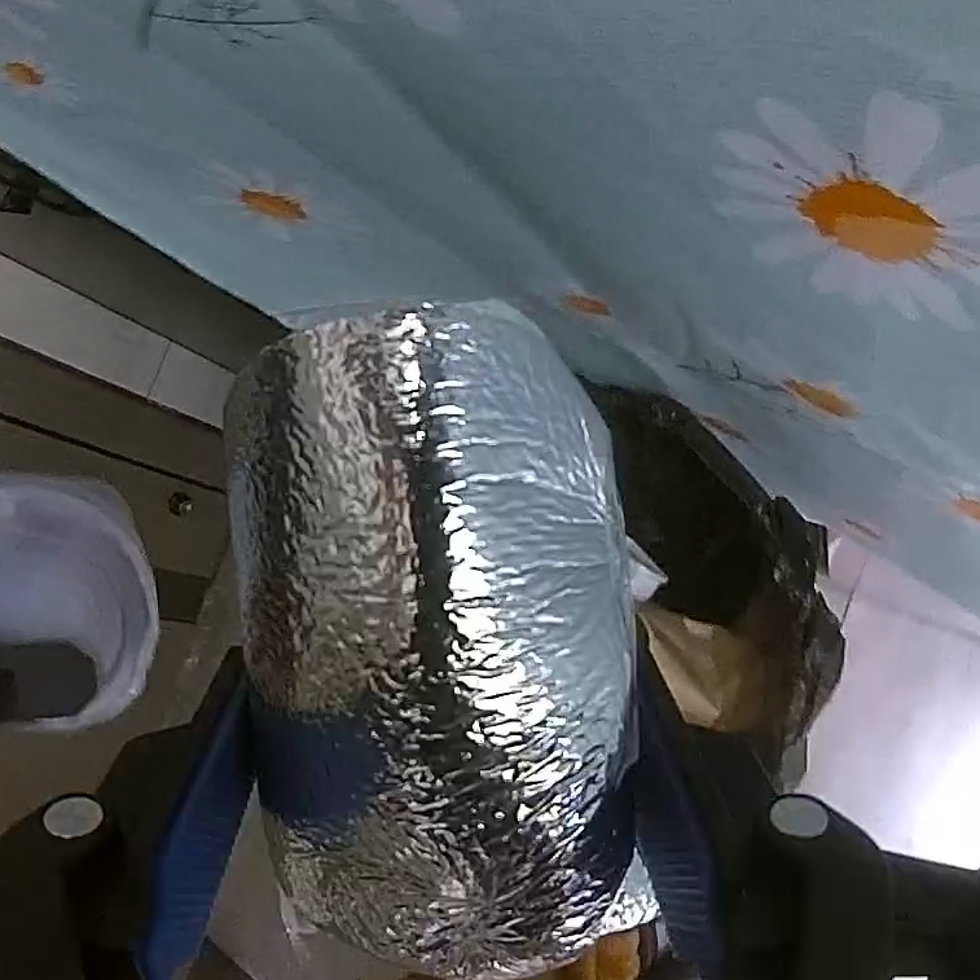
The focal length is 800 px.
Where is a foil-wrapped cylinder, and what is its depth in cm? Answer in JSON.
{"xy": [427, 532], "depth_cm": 8.4}
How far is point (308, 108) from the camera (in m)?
0.15
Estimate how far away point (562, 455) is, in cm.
9.4
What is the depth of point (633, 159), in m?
0.12
